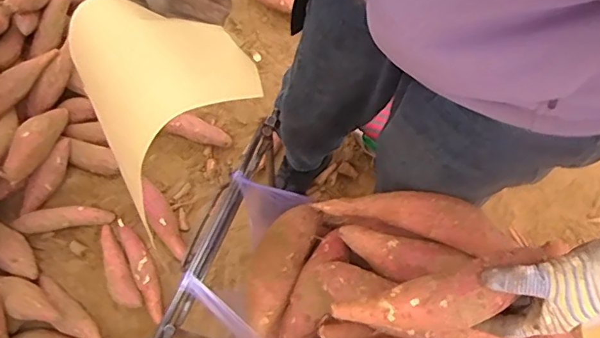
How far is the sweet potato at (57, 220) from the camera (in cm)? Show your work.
Opposite edges: (11, 225), (111, 212)
Actual span: about 24.1 cm
Span in the image = sqrt((111 - 11)^2 + (225 - 212)^2) = 101 px
Focal length: about 500 px
Distance = focal length * actual span / span in the image = 500 * 24.1 / 101 = 119.3 cm
